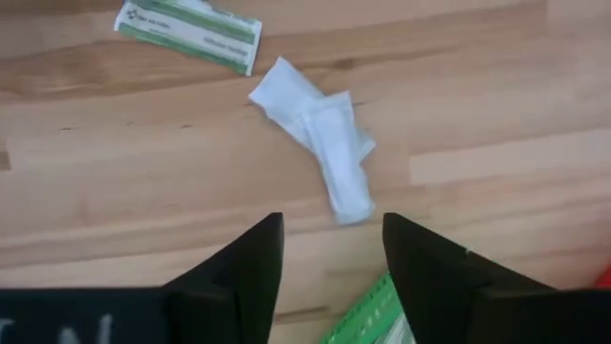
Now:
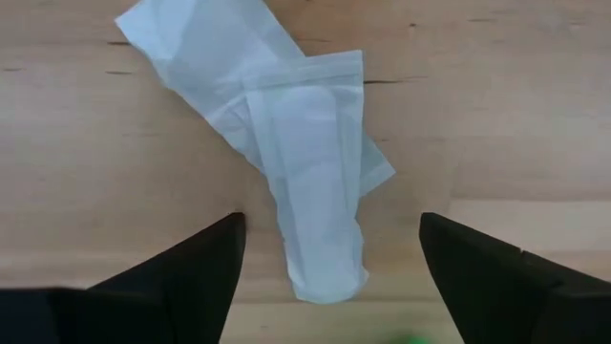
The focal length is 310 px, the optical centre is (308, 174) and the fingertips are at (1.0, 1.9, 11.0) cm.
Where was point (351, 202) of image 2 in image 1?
[357, 159]
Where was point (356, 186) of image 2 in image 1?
[359, 152]
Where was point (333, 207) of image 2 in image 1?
[348, 159]
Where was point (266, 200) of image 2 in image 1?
[316, 165]
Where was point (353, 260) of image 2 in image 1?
[364, 190]
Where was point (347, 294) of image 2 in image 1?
[365, 213]
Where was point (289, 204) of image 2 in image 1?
[328, 163]
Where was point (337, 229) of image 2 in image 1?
[353, 173]
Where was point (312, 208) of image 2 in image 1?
[338, 160]
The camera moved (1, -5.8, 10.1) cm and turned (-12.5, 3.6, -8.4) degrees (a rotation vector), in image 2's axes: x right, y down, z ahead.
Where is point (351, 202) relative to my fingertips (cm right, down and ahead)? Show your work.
Same point in image 1: (357, 159)
Lens distortion: small
Corrected for the turn = (357, 159) rotated by (12.5, -3.6, 8.4) degrees = (345, 96)
Parallax in y = 96 - 202 = -106 px
Pixels from centre = 96 - 174 = -78 px
Depth = (focal length · move down - pixels from centre · move ahead) / parallax = (310 · (-5.8) - (-78) · 10.1) / (-106) = (-1798 - (-787.8)) / (-106) = -1010.2 / (-106) = 9.5 cm
Right of the camera = (x - centre x) · depth / focal length = (351 - 308) · 9.5 / 310 = 1.3 cm
Down from the camera = (y - centre y) · depth / focal length = (202 - 174) · 9.5 / 310 = 0.9 cm
Offset = (right, down, depth) - fingertips = (1.3, 0.9, 9.5) - (1.0, 1.9, 11.0) = (0.3, -1.0, -1.5) cm
Between the fingers? maybe
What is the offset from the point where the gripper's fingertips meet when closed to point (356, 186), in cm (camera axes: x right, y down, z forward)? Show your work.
Same point in image 1: (359, 152)
Lens distortion: small
Corrected for the turn = (359, 152) rotated by (12.5, -3.6, 8.4) degrees = (349, 89)
Parallax in y = 89 - 186 = -97 px
Pixels from centre = 89 - 174 = -85 px
Depth = (focal length · move down - pixels from centre · move ahead) / parallax = (310 · (-5.8) - (-85) · 10.1) / (-97) = (-1798 - (-858.5)) / (-97) = -939.5 / (-97) = 9.7 cm
Right of the camera = (x - centre x) · depth / focal length = (356 - 308) · 9.7 / 310 = 1.5 cm
Down from the camera = (y - centre y) · depth / focal length = (186 - 174) · 9.7 / 310 = 0.4 cm
Offset = (right, down, depth) - fingertips = (1.5, 0.4, 9.7) - (1.0, 1.9, 11.0) = (0.5, -1.5, -1.3) cm
Between the fingers? no
